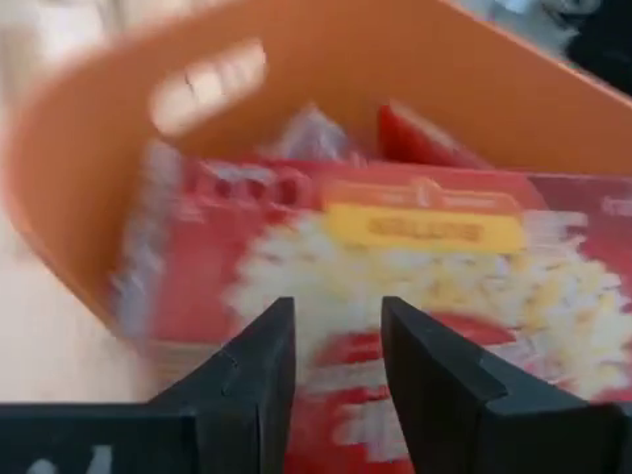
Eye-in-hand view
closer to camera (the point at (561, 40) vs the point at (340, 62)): The point at (340, 62).
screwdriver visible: No.
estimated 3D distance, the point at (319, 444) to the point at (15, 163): 4.2 in.
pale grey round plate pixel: No pale grey round plate visible.
